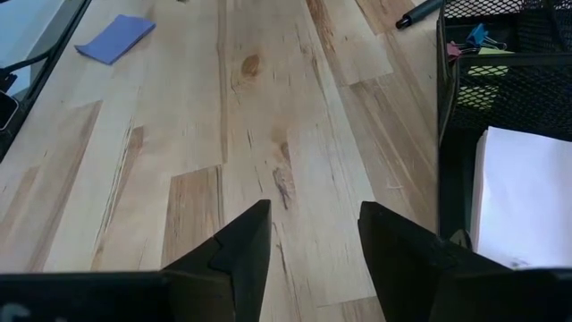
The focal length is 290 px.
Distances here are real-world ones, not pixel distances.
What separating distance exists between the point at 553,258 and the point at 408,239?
0.267 ft

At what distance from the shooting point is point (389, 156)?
0.18 metres

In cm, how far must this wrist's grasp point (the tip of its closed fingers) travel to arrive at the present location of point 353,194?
6.5

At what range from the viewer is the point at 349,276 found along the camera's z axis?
145mm

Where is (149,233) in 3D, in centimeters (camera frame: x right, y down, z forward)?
(-9.1, 4.6, 18.8)

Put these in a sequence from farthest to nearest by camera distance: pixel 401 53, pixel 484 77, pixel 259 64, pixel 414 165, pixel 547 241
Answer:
pixel 259 64, pixel 401 53, pixel 414 165, pixel 484 77, pixel 547 241

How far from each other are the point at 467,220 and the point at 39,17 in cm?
61.8

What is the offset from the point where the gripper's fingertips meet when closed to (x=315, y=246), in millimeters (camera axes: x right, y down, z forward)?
(3, 26, 48)

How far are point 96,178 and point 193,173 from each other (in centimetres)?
8.7

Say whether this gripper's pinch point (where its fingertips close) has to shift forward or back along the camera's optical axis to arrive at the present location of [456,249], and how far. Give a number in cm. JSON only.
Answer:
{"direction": "back", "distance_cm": 4.1}

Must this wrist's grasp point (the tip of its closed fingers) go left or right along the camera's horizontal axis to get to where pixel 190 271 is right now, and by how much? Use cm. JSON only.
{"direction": "left", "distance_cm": 3.0}

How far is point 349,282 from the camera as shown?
0.470 feet

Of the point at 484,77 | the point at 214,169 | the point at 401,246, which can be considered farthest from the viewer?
the point at 214,169

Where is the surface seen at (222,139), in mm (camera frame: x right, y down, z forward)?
(-51, -17, 219)

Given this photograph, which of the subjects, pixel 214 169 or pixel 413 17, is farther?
pixel 413 17

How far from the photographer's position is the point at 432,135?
0.585 ft

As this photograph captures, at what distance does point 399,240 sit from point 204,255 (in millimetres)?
48

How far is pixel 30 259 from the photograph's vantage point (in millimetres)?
200

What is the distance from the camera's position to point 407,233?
0.253 feet

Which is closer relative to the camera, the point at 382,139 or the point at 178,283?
the point at 178,283

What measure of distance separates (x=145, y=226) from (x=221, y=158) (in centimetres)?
6.7

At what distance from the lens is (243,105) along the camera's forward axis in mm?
234

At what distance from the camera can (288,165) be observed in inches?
7.52

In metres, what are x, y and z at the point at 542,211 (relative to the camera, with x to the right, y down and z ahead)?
(0.104, 0.020, 0.120)

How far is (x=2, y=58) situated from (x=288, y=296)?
0.48m

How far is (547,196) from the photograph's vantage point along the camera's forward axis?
12.3cm

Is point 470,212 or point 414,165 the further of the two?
point 414,165
